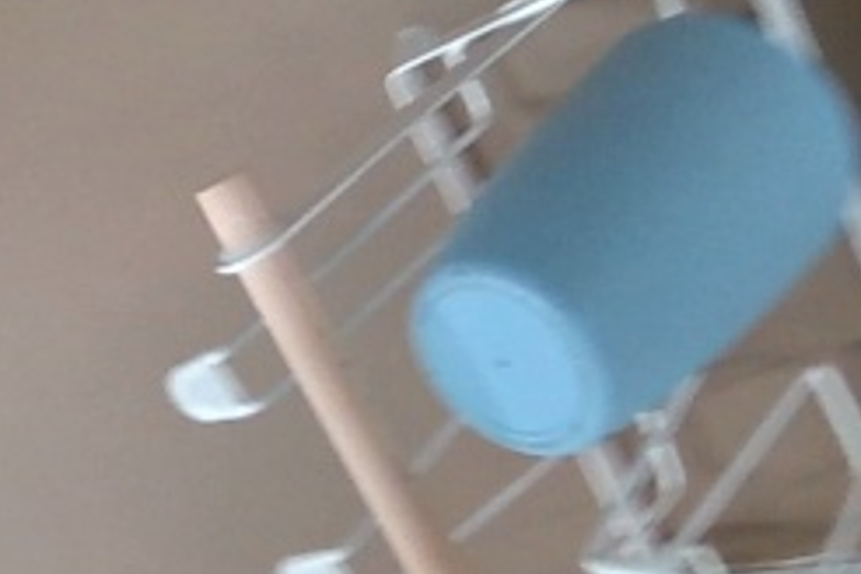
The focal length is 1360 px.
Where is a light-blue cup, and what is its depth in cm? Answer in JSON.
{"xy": [673, 201], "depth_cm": 30.2}
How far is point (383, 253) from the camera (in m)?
0.527
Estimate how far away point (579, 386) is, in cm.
29.1
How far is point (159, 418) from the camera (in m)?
0.665
